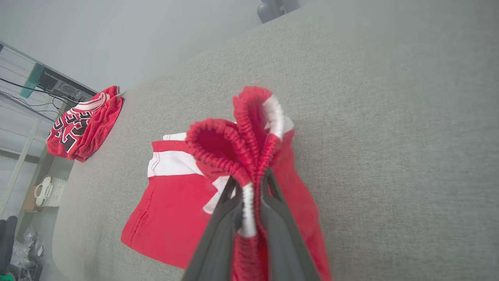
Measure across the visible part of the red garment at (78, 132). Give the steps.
True span ≈ 21.4 cm
Endpoints: (53, 155), (119, 97)
Span in the image = √((119 − 53)² + (155 − 97)²) = 88 px
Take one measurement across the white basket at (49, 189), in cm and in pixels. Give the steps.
True span ≈ 18.4 cm
Endpoints: (44, 206), (53, 177)
Span in the image = √((53 − 44)² + (206 − 177)²) = 30 px
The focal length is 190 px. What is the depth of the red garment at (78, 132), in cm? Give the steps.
Distance = focal length × true span / span in the image = 190 × 21.4 / 88 = 46.2 cm
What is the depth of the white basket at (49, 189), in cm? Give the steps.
Distance = focal length × true span / span in the image = 190 × 18.4 / 30 = 116.5 cm
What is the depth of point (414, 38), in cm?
18.7
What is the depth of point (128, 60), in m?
0.77
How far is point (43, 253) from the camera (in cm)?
118.0
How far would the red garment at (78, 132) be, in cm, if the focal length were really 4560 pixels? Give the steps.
Distance = focal length × true span / span in the image = 4560 × 21.4 / 88 = 1108.9 cm
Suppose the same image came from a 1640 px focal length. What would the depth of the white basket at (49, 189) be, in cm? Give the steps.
Distance = focal length × true span / span in the image = 1640 × 18.4 / 30 = 1005.9 cm
